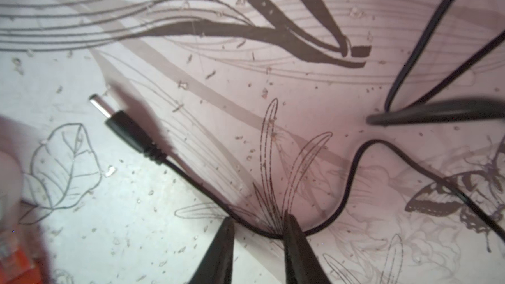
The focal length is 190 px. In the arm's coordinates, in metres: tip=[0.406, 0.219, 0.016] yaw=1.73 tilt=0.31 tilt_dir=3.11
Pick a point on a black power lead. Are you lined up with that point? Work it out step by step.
Black power lead: at (468, 109)
Going straight down, the gripper lands at: (256, 222)
Error right in the image ~ 0.106 m
Error up in the image ~ 0.054 m
Image right, in the arm's axes = (cos(yaw), sin(yaw)) = (cos(1.73), sin(1.73)) = (-0.159, 0.987)
Image up, in the arm's axes = (-sin(yaw), cos(yaw)) = (-0.987, -0.159)
Move = error right * image right + error up * image up = 0.106 * (-0.159, 0.987) + 0.054 * (-0.987, -0.159) = (-0.070, 0.096) m
Target = tip + move = (0.406, 0.219) + (-0.070, 0.096) = (0.336, 0.315) m
Length of the move = sqrt((-0.070)**2 + 0.096**2) = 0.119 m
Lined up (within 0.02 m)? 0.119 >= 0.02, so no
